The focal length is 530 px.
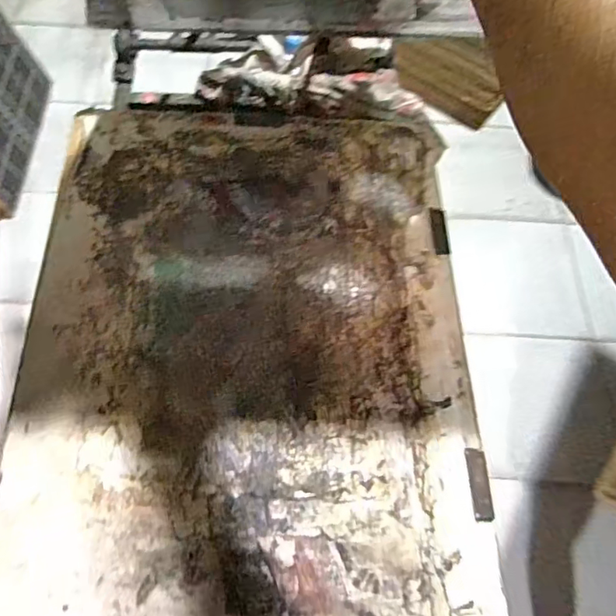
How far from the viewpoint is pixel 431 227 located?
2.754 feet

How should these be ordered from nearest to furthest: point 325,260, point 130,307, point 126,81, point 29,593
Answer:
1. point 29,593
2. point 130,307
3. point 325,260
4. point 126,81

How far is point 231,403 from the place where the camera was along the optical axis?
0.682 metres

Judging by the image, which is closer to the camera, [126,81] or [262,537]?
[262,537]

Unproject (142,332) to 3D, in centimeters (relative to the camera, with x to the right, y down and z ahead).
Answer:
(-23.2, 3.3, 70.1)

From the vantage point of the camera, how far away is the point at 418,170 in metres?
0.879

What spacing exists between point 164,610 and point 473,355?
1.162 m

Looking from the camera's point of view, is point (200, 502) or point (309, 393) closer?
point (200, 502)

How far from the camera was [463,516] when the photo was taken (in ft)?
2.223

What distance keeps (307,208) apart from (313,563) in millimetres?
492

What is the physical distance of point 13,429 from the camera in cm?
61.4

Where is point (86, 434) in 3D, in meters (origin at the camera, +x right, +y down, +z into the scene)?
(-0.283, 0.160, 0.636)

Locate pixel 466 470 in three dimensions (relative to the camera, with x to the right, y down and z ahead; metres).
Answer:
(0.188, 0.200, 0.695)

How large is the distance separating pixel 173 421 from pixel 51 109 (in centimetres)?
163.1

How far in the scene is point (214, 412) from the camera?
674 millimetres

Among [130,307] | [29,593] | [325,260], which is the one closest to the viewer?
[29,593]

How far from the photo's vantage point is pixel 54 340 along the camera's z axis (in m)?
0.669

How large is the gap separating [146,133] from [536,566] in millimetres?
1351

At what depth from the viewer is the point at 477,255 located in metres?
1.517

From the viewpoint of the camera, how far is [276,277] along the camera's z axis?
761mm

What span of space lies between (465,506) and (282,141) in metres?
0.600

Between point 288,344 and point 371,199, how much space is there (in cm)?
28.0
